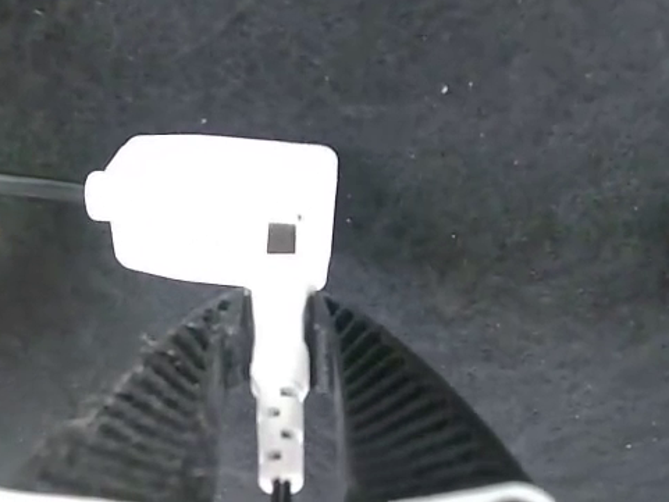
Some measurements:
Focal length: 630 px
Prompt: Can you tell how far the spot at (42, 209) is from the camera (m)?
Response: 0.155

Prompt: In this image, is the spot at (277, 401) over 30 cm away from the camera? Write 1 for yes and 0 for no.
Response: 0

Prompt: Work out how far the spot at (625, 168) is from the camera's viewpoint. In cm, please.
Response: 13.7

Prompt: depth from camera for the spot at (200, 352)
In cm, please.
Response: 10.7

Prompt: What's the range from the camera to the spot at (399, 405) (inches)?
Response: 3.8

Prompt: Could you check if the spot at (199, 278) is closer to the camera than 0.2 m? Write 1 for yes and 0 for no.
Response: 1

